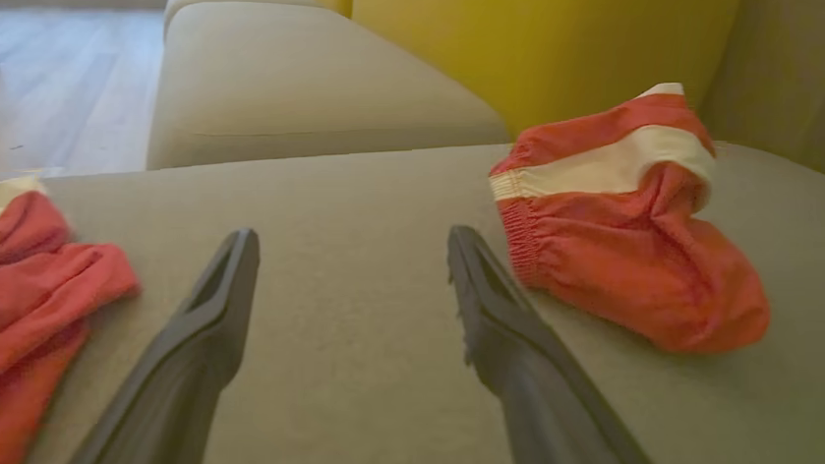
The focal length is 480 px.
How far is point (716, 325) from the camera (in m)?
0.252
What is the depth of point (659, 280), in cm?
27.3
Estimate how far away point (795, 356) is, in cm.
29.0
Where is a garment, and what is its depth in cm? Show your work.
Position in the image: (600, 183)
Endpoints: (584, 118), (661, 347)
Apparent size = √((661 − 584)² + (347 − 118)²) = 242 px
Physical size ≈ 14.9 cm
Distance = focal length × physical size ÷ apparent size = 480 × 14.9 ÷ 242 = 29.6 cm
